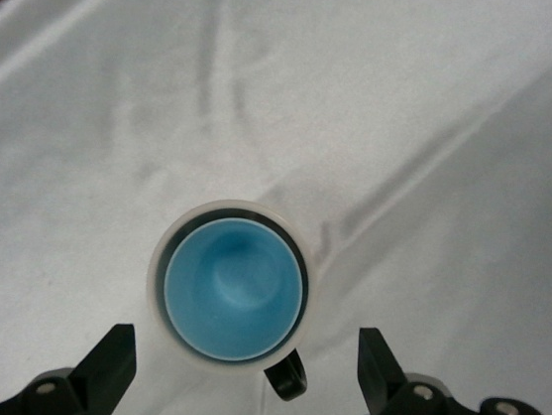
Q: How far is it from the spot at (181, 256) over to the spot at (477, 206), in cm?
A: 22.0 centimetres
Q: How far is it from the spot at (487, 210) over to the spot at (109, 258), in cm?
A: 29.3 centimetres
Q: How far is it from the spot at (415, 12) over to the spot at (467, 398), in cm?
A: 29.7 centimetres
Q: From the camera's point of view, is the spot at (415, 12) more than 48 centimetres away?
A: no
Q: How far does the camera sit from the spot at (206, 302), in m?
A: 0.236 metres
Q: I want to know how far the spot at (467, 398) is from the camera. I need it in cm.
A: 28.1 centimetres
